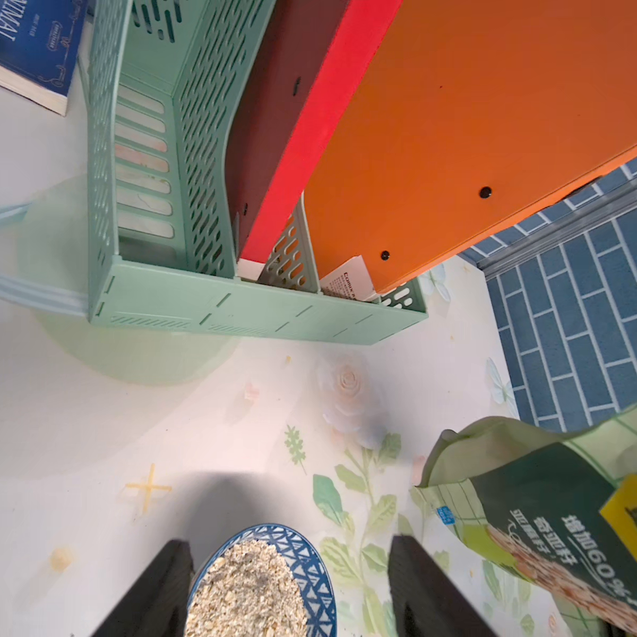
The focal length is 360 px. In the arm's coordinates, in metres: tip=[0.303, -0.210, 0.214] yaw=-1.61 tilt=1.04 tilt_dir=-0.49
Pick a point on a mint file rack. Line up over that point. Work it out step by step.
Mint file rack: pixel (172, 56)
Going straight down, the gripper lands at: (111, 525)
Gap right in the image ≈ -0.029 m (as if seen from straight overhead; perspective puts the point's pixel right of the landing spot)
Gap up in the image ≈ 0.392 m
Image right, in the arm's axes = (cos(yaw), sin(yaw)) = (cos(-1.61), sin(-1.61)) = (-0.039, -0.999)
Image up, in the arm's axes = (-sin(yaw), cos(yaw)) = (0.999, -0.039)
Move = gap right × image right + gap up × image up = -0.029 × (-0.039, -0.999) + 0.392 × (0.999, -0.039) = (0.393, 0.014) m
Goal = tip + move = (0.303, -0.210) + (0.393, 0.014) = (0.696, -0.196) m
Distance to move = √(0.393² + 0.014²) = 0.393 m
Lined up before moving (within 0.02 m)? 0.393 ≥ 0.02, so no
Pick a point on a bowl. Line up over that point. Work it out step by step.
Bowl: pixel (299, 553)
Going straight down, the gripper lands at: (111, 525)
Gap right in the image ≈ 0.125 m
Gap up in the image ≈ -0.020 m
Image right, in the arm's axes = (cos(yaw), sin(yaw)) = (cos(-1.61), sin(-1.61)) = (-0.039, -0.999)
Image up, in the arm's axes = (-sin(yaw), cos(yaw)) = (0.999, -0.039)
Move = gap right × image right + gap up × image up = 0.125 × (-0.039, -0.999) + (-0.020) × (0.999, -0.039) = (-0.025, -0.124) m
Goal = tip + move = (0.303, -0.210) + (-0.025, -0.124) = (0.278, -0.334) m
Distance to move = √((-0.025)² + (-0.124)²) = 0.126 m
Lined up before moving (within 0.02 m)? 0.126 ≥ 0.02, so no
